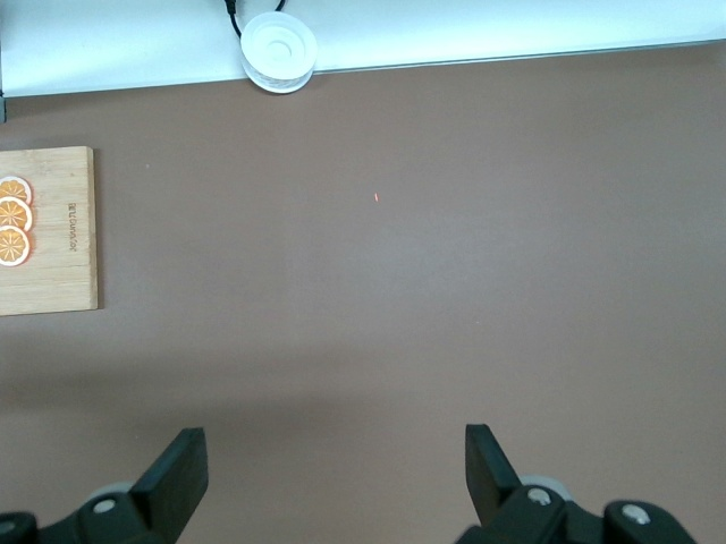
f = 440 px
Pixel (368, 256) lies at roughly 0.636 m from the camera.
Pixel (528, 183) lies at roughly 0.640 m from the camera.
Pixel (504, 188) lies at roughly 0.639 m from the camera.
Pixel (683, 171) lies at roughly 0.638 m from the camera.
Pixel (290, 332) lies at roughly 0.630 m from the camera.
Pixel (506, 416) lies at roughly 0.621 m from the camera.
